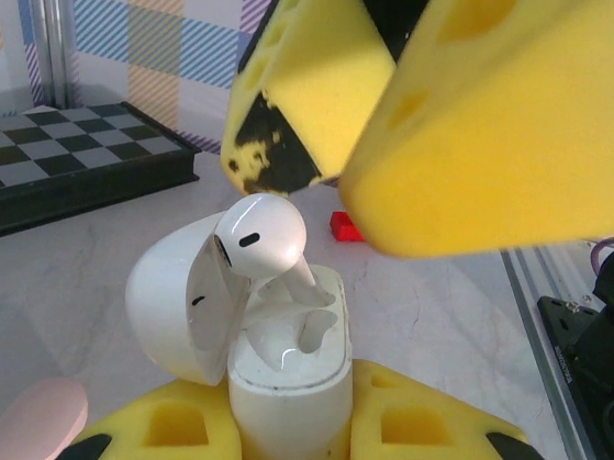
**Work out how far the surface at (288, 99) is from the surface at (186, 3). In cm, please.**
61.8

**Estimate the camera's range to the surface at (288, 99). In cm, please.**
10.1

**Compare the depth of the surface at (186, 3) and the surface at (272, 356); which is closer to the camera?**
surface at (272, 356)

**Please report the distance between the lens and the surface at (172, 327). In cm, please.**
6.0

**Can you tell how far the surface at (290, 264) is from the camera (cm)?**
7.7

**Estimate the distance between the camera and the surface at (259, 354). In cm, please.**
6.9

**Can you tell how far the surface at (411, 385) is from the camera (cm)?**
7.5

